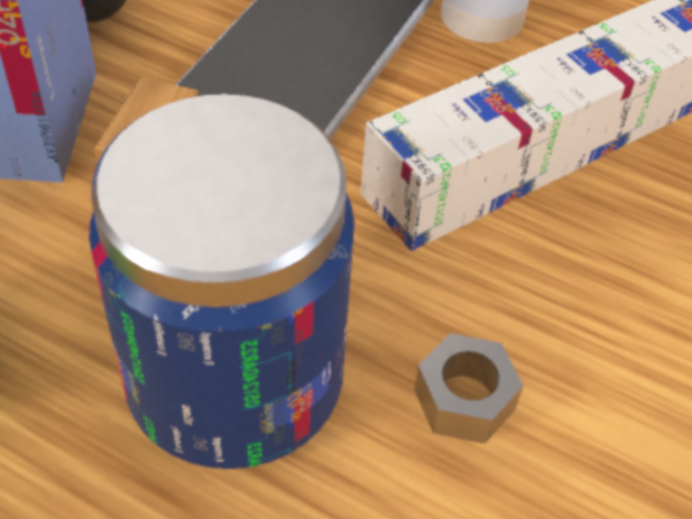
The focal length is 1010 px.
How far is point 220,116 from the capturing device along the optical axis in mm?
302

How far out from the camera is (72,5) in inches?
16.59

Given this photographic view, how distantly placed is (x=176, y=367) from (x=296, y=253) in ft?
0.178

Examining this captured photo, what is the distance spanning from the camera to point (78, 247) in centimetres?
40.6

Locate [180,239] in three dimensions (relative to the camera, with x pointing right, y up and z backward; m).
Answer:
(-0.045, 0.005, -0.272)

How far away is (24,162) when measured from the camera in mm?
417

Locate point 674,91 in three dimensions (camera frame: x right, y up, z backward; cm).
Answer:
(14.5, 7.4, -44.5)

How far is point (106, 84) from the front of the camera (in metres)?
0.466

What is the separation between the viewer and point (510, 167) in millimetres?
409

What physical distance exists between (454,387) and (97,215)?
15.5cm

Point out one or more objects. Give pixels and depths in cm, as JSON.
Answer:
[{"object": "box", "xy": [557, 109], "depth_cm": 40.5}, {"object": "nut", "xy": [476, 367], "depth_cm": 36.9}, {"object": "phone", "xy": [318, 31], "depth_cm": 48.3}]

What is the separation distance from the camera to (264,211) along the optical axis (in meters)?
0.280

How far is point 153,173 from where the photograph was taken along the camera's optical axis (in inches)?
11.29

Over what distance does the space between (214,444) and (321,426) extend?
0.136ft
